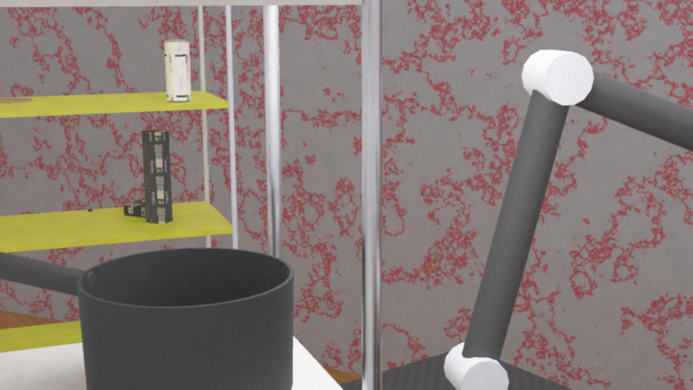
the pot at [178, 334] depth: 0.672 m
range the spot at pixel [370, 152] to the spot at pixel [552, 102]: 0.474 m
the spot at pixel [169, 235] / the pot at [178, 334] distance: 1.405 m
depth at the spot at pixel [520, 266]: 1.103 m
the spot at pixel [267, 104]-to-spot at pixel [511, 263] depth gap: 0.210 m
